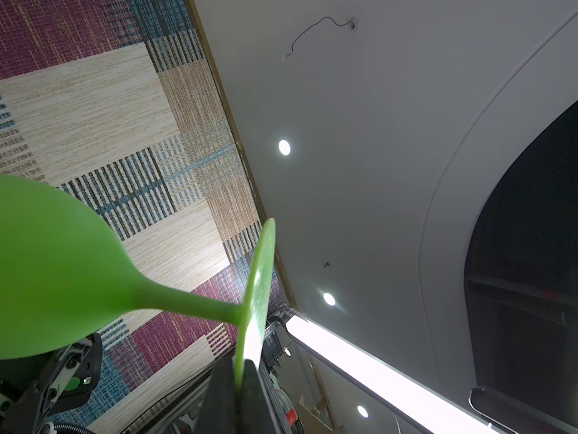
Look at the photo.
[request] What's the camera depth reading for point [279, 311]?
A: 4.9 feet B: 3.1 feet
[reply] B
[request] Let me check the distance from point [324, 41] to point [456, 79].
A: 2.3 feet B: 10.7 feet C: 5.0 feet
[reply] A
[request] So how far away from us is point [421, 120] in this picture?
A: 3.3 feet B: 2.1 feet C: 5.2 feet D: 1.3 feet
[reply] C
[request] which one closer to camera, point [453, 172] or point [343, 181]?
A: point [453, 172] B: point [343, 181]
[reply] A
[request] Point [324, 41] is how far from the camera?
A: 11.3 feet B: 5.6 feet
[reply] B
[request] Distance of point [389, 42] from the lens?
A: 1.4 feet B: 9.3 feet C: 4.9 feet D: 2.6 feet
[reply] C
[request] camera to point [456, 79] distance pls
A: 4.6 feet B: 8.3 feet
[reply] A
